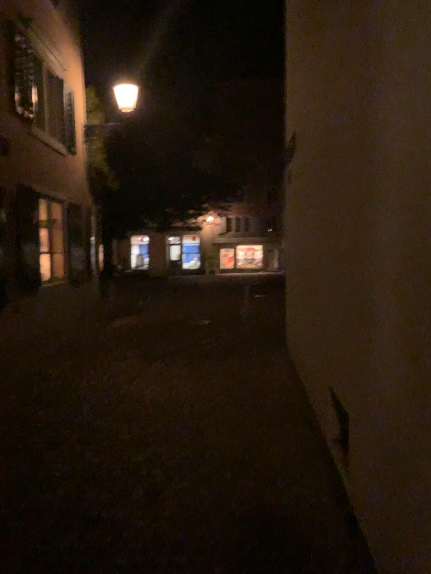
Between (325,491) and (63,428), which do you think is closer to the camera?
(325,491)

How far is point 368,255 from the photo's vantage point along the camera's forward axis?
6.51 feet

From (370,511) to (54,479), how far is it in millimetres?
2204

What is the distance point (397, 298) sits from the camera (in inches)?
66.5

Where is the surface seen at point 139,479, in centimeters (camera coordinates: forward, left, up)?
(315, 49, -130)

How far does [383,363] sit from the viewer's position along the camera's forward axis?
1.80 metres

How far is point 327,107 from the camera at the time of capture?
8.93 ft

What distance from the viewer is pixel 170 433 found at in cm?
388

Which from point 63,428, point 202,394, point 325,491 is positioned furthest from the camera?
point 202,394

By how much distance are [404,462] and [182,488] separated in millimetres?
1789

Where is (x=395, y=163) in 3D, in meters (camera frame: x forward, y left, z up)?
(1.66, -0.62, 0.40)

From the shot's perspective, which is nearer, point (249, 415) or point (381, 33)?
point (381, 33)

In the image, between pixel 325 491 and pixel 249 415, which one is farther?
pixel 249 415

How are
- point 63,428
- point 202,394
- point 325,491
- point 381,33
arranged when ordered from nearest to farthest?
point 381,33, point 325,491, point 63,428, point 202,394

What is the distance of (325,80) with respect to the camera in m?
2.77

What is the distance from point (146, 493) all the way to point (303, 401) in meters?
1.72

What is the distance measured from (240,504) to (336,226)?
1.69 metres

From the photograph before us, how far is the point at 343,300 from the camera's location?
2447 mm

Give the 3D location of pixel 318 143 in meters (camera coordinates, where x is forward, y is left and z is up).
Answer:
(3.02, -0.65, 0.86)

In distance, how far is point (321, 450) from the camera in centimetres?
329

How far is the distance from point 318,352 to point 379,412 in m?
1.33

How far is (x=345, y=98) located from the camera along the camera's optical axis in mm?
2287

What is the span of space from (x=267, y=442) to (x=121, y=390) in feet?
6.33
